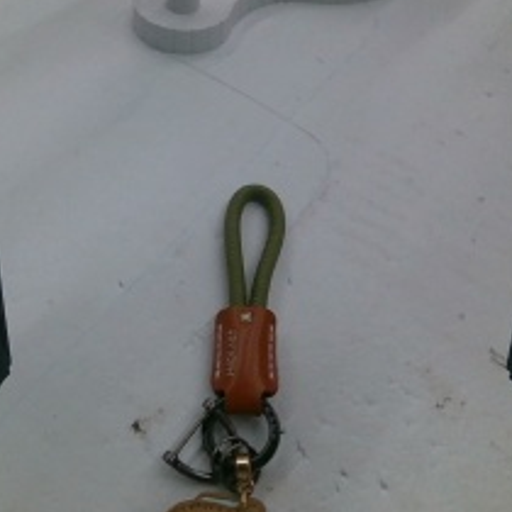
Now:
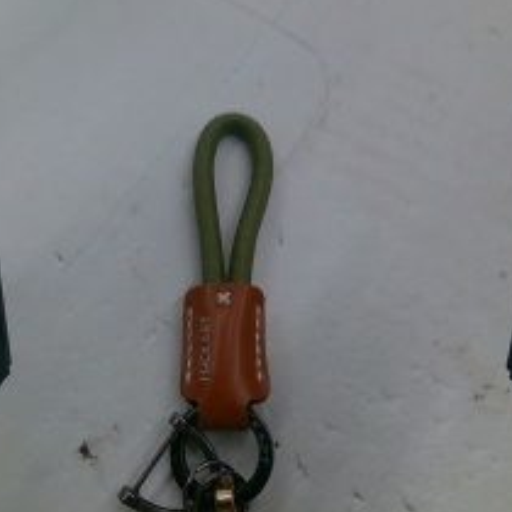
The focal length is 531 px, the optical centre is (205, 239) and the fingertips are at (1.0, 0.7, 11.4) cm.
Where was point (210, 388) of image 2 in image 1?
[234, 382]
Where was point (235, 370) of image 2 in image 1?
[253, 370]
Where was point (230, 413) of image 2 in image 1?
[248, 401]
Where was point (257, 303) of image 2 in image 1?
[270, 323]
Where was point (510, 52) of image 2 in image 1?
[472, 150]
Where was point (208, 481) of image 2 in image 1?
[230, 451]
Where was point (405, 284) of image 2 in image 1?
[385, 318]
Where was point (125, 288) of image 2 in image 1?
[170, 310]
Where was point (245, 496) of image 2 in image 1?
[257, 463]
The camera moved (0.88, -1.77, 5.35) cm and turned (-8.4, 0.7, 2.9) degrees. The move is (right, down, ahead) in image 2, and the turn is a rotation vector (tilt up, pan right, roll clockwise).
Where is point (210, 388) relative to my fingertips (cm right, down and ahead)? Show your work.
Same point in image 1: (234, 382)
Lens distortion: small
With the camera's turn undone = (234, 382) rotated by (8.4, -0.7, -2.9) degrees = (232, 300)
Disparity in y = 300 - 388 = -88 px
Pixels from centre = 300 - 239 = 61 px
Depth = (focal length × move down - pixels from centre × move ahead) / disparity = (531 × (-1.77) - 61 × 5.35) / (-88) = (-939.87 - 326.35) / (-88) = -1266.22 / (-88) = 14.4 cm
Right of the camera = (x - centre x) × depth / focal length = (210 - 205) × 14.4 / 531 = 0.1 cm
Down from the camera = (y - centre y) × depth / focal length = (388 - 239) × 14.4 / 531 = 4.0 cm
Offset = (right, down, depth) - fingertips = (0.1, 4.0, 14.4) - (1.0, 0.7, 11.4) = (-0.9, 3.3, 3.0) cm
Between the fingers? no
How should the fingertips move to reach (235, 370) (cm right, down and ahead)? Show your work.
Same point in image 1: (253, 370)
Lens distortion: small
With the camera's turn undone = (253, 370) rotated by (8.4, -0.7, -2.9) degrees = (250, 287)
Disparity in y = 287 - 370 = -83 px
Pixels from centre = 287 - 239 = 48 px
Depth = (focal length × move down - pixels from centre × move ahead) / disparity = (531 × (-1.77) - 48 × 5.35) / (-83) = (-939.87 - 256.8) / (-83) = -1196.67 / (-83) = 14.4 cm
Right of the camera = (x - centre x) × depth / focal length = (235 - 205) × 14.4 / 531 = 0.8 cm
Down from the camera = (y - centre y) × depth / focal length = (370 - 239) × 14.4 / 531 = 3.6 cm
Offset = (right, down, depth) - fingertips = (0.8, 3.6, 14.4) - (1.0, 0.7, 11.4) = (-0.2, 2.9, 3.0) cm
Between the fingers? no
